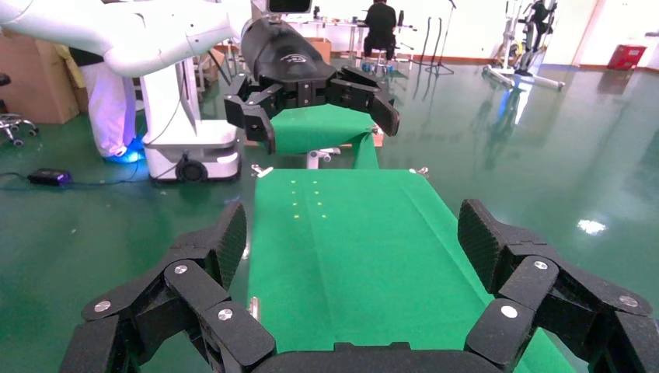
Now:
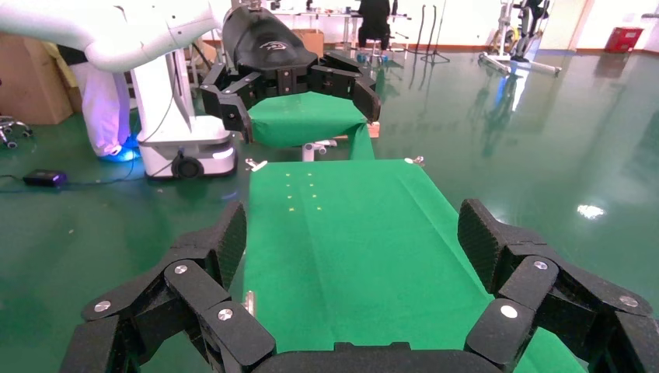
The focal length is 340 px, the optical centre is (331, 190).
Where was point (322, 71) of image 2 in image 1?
[341, 85]
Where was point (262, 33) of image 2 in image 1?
[282, 45]
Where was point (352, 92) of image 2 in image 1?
[370, 107]
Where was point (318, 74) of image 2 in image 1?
[337, 88]
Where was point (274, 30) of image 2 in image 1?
[294, 43]
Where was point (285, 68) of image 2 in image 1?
[305, 81]
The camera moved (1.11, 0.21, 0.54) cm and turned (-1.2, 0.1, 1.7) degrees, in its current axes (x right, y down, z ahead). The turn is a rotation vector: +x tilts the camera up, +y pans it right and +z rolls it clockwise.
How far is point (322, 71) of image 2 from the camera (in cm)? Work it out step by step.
Match in image 1: (341, 85)
Lens distortion: small
Without the rotation = (341, 85) rotated by (1.2, -0.1, -1.7) degrees = (337, 77)
Parallax in x = 337 − 322 = 15 px
Pixels from centre = 337 − 331 = 6 px
Depth = (focal length × move right − pixels from centre × move ahead) ÷ parallax = (340 × 1.11 − 6 × 0.54) ÷ 15 = (377.4 − 3.24) ÷ 15 = 374.16 ÷ 15 = 24.9 cm
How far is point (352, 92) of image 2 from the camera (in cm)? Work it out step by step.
Match in image 1: (370, 107)
Lens distortion: small
Without the rotation = (370, 107) rotated by (1.2, -0.1, -1.7) degrees = (367, 98)
Parallax in x = 367 − 352 = 15 px
Pixels from centre = 367 − 331 = 36 px
Depth = (focal length × move right − pixels from centre × move ahead) ÷ parallax = (340 × 1.11 − 36 × 0.54) ÷ 15 = (377.4 − 19.44) ÷ 15 = 357.96 ÷ 15 = 23.9 cm
